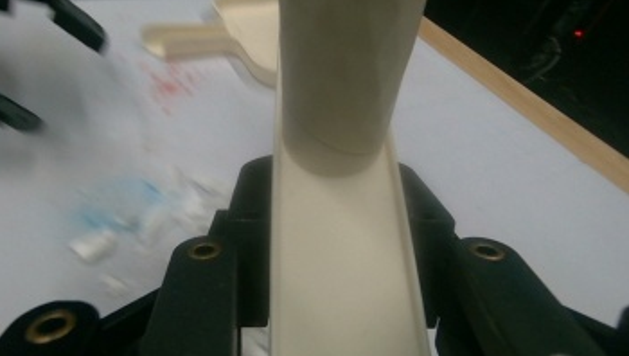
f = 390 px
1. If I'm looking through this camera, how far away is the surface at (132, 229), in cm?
23.1 centimetres, roughly.
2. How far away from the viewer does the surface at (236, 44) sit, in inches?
14.8 inches from the camera.
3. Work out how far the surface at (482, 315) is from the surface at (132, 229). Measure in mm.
That's roughly 218 millimetres.
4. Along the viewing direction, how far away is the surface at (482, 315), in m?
About 0.061 metres.
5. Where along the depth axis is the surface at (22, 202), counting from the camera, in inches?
Depth: 8.9 inches.
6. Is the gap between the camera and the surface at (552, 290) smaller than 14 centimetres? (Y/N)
N
